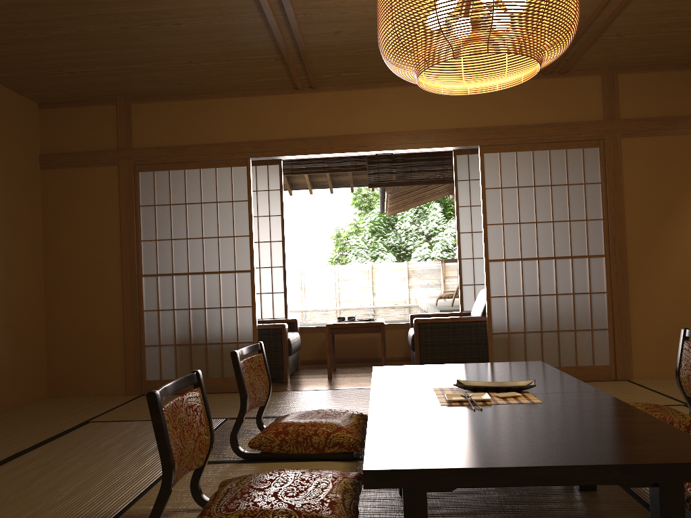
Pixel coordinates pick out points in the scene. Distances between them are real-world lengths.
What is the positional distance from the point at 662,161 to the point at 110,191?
4.53 metres

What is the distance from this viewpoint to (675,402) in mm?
3897

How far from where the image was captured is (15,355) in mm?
4632

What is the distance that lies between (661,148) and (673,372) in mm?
1791

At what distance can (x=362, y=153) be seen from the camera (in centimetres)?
497

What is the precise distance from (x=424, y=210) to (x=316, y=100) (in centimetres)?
1308

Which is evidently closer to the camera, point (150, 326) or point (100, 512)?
point (100, 512)

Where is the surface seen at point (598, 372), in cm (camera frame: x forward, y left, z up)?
(479, -203, -82)

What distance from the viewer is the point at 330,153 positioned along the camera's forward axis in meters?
4.94

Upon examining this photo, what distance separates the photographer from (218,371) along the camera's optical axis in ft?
25.8

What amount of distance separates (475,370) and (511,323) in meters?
4.50

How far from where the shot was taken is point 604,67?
4.78 meters

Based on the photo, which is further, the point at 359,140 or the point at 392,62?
the point at 359,140

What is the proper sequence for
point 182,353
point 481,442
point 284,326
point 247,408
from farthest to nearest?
point 182,353 > point 284,326 > point 247,408 > point 481,442

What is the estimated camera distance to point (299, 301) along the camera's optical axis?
12758 mm

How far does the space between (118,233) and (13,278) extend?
855 millimetres

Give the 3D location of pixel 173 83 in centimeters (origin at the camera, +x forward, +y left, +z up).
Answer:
(475, 136, 148)

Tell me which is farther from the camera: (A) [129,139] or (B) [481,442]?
(A) [129,139]

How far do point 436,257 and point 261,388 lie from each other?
534 inches

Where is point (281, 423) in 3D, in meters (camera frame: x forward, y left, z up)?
(3.05, 0.33, -0.78)

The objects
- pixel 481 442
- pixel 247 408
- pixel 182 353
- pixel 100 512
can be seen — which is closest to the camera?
pixel 481 442

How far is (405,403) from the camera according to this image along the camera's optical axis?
2.48m

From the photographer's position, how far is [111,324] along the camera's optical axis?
5.03 m
